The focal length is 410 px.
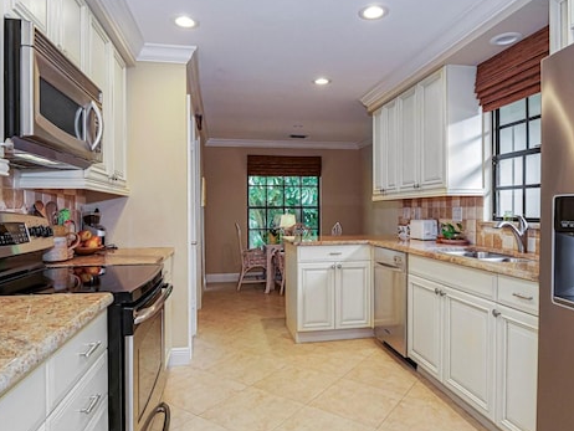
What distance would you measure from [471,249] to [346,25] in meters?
1.83

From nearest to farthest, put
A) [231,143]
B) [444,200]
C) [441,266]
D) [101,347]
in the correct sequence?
[101,347] < [441,266] < [444,200] < [231,143]

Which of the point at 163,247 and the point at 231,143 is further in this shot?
the point at 231,143

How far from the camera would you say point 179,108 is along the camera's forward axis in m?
3.13

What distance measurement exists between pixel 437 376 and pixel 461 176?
1.49 metres

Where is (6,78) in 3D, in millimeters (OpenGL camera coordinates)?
(-891, 436, -1346)

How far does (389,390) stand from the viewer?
2.63 m

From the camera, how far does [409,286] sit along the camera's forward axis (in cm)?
295

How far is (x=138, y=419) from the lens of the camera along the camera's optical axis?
58.2 inches

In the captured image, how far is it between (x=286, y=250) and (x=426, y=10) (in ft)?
7.80

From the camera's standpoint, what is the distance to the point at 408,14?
2.54 m

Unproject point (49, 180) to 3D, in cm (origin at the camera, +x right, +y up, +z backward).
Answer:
(-116, 17, -204)

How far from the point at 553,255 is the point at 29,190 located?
2.46 meters

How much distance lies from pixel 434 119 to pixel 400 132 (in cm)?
55

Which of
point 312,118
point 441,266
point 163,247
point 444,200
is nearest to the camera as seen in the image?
point 441,266

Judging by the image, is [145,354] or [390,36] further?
[390,36]

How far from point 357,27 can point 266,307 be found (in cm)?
336

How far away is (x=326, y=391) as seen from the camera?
8.62ft

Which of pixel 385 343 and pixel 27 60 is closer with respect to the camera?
pixel 27 60

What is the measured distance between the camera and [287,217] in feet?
19.7

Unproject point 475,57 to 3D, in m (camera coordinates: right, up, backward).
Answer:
(1.37, 1.14, -2.92)

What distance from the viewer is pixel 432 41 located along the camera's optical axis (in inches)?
115

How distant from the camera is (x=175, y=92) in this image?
3.12 m
